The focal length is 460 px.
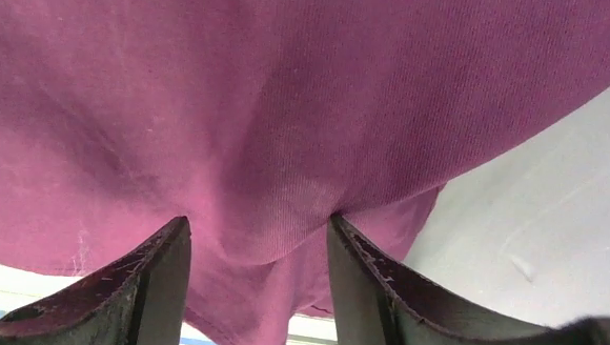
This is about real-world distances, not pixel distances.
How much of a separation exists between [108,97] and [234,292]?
100mm

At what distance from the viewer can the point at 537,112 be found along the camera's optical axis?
5.42 inches

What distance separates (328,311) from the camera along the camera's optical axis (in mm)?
242

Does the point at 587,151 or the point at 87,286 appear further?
the point at 587,151

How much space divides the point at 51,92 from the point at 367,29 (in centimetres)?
9.1

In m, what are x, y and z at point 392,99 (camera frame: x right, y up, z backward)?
(0.025, 0.021, -0.134)

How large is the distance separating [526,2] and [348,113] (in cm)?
5.3

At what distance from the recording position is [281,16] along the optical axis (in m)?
0.114

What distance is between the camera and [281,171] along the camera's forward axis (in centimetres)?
14.1

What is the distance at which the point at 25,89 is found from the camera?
0.123m

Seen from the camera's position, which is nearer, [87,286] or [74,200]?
[87,286]

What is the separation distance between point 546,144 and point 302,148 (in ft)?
0.387

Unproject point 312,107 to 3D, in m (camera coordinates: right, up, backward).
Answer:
(0.002, 0.019, -0.131)

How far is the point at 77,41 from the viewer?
0.376 ft

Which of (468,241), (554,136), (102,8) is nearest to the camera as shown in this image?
(102,8)

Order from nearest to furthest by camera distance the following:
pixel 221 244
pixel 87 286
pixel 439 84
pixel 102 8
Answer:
pixel 87 286, pixel 102 8, pixel 439 84, pixel 221 244

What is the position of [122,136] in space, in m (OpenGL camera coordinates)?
(-0.057, 0.011, -0.136)

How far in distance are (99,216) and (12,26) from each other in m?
0.069

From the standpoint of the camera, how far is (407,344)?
0.068 m

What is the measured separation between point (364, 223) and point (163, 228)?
7.2 centimetres

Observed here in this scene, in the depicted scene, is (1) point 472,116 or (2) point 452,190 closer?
(1) point 472,116

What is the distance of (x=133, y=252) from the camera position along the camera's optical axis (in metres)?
0.105

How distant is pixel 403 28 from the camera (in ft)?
0.400
